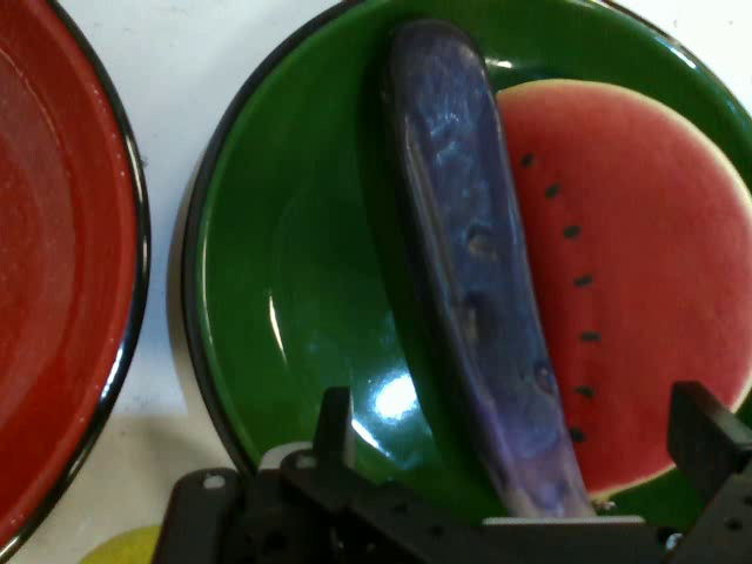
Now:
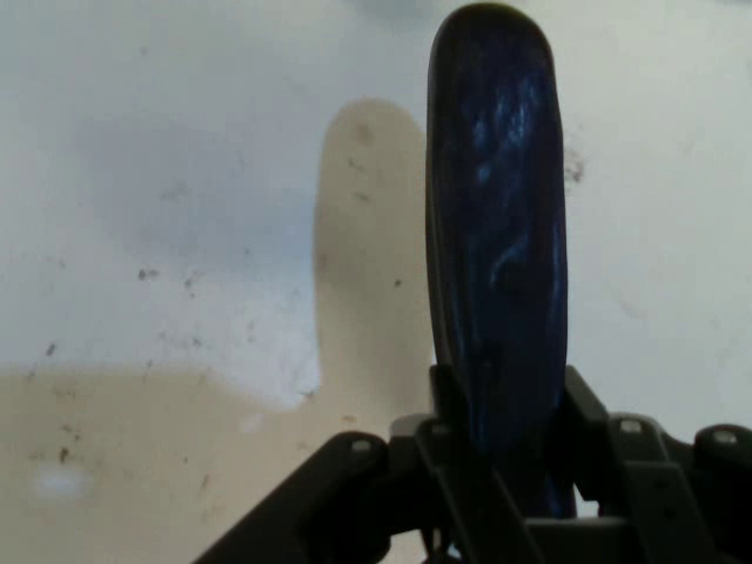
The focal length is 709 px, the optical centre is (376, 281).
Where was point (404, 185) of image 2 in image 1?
out of view
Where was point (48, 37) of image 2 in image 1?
out of view
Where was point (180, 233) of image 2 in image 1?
out of view
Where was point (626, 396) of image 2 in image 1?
out of view
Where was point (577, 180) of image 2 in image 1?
out of view
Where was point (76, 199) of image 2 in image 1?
out of view
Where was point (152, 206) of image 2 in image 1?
out of view
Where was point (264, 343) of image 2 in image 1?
out of view
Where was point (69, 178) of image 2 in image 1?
out of view
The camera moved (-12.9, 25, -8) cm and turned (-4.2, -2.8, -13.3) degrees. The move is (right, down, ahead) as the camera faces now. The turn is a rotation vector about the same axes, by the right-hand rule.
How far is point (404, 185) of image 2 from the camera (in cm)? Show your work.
Same point in image 1: out of view, so can't triangulate
Depth: about 29.1 cm
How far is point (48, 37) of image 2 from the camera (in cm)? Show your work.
Same point in image 1: out of view, so can't triangulate
Depth: about 27.0 cm
